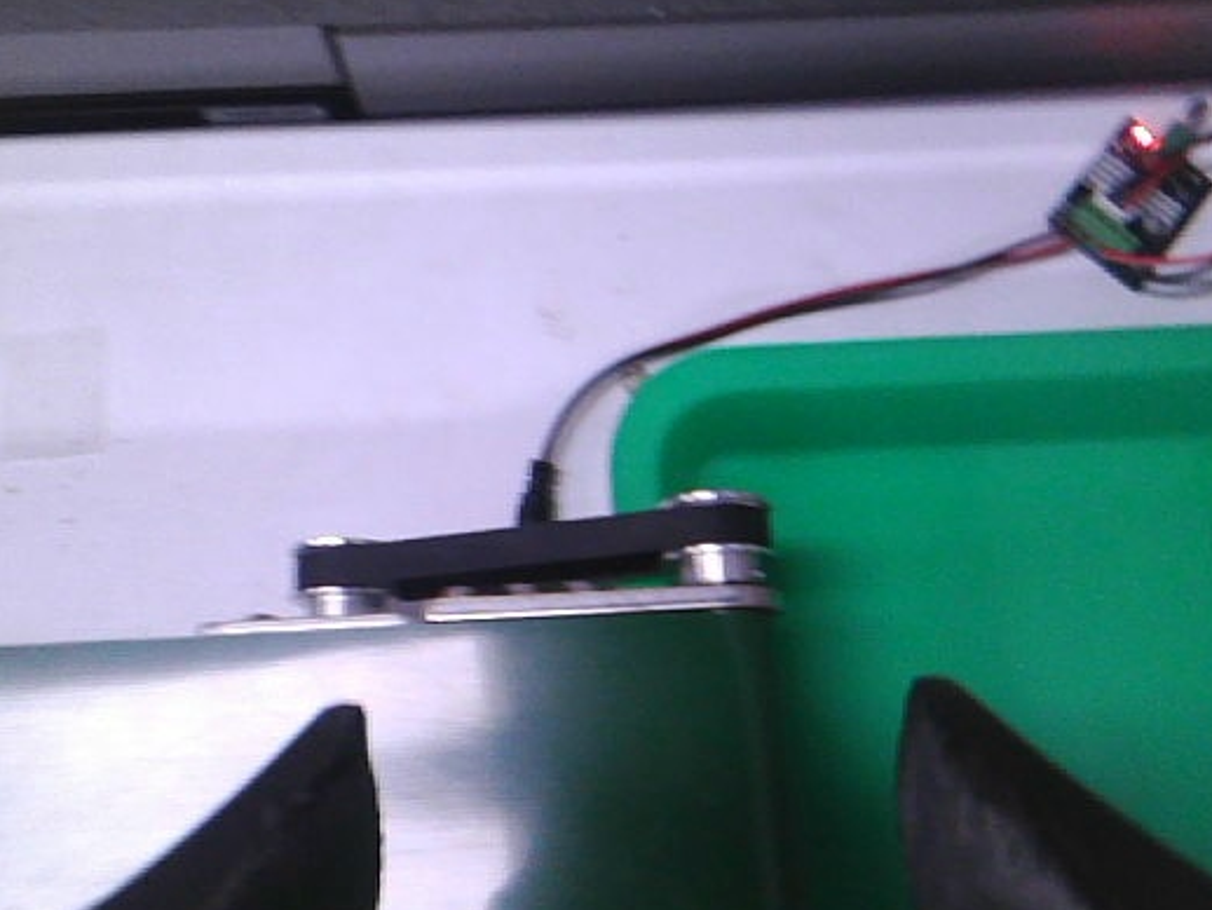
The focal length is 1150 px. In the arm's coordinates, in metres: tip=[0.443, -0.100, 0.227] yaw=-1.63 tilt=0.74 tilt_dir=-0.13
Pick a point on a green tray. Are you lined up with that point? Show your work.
Green tray: pixel (1117, 528)
Spot straight below the gripper: (619, 861)
Gap right in the image ~ 0.147 m
Gap up in the image ~ 0.092 m
Image right, in the arm's axes = (cos(yaw), sin(yaw)) = (cos(-1.63), sin(-1.63)) = (-0.059, -0.998)
Image up, in the arm's axes = (-sin(yaw), cos(yaw)) = (0.998, -0.059)
Move = gap right * image right + gap up * image up = 0.147 * (-0.059, -0.998) + 0.092 * (0.998, -0.059) = (0.083, -0.152) m
New position = tip + move = (0.443, -0.100) + (0.083, -0.152) = (0.526, -0.252) m
Length of the move = sqrt(0.083**2 + (-0.152)**2) = 0.173 m
Lined up (within 0.02 m)? 0.173 >= 0.02, so no
